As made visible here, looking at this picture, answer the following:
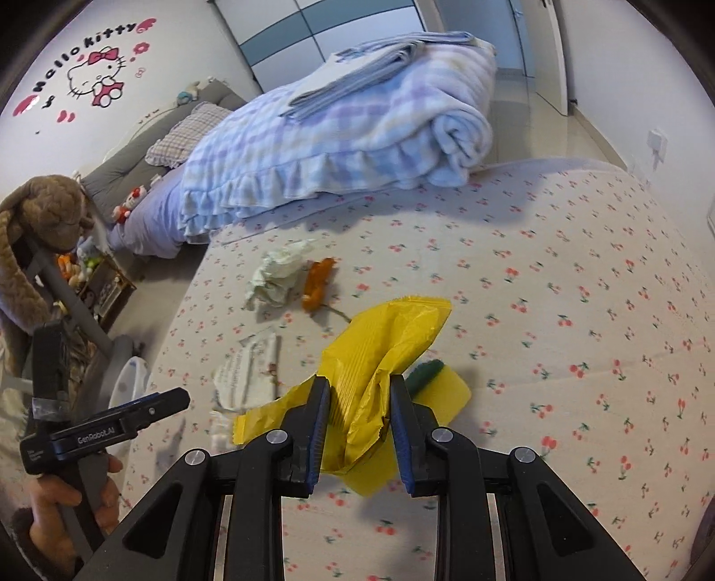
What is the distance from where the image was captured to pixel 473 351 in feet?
0.678

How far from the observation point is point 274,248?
14.99 inches

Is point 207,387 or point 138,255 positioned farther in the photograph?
point 138,255

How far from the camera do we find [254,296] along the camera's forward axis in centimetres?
28.3

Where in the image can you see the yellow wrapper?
(384, 339)

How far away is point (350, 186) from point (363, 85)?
13.9 centimetres

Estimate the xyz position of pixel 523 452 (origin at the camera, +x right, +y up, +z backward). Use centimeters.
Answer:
(4.9, -4.1, -6.4)

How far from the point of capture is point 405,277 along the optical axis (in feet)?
0.894

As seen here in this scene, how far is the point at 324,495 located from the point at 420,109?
1.175 feet

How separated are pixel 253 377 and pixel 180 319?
212 mm

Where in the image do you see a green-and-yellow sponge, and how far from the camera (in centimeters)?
(439, 379), 14.8 centimeters

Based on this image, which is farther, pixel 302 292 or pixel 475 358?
pixel 302 292

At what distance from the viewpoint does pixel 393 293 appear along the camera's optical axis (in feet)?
0.874

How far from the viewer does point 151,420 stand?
0.150 m

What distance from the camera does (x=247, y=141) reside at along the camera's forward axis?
0.370m

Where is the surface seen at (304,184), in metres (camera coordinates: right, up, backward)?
(-0.073, 0.171, -0.329)

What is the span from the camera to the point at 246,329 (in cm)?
30.5

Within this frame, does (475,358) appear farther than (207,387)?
No

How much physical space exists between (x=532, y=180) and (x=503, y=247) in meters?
0.154

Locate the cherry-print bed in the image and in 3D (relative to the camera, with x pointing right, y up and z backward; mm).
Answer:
[580, 290], at (206, 23, -196)
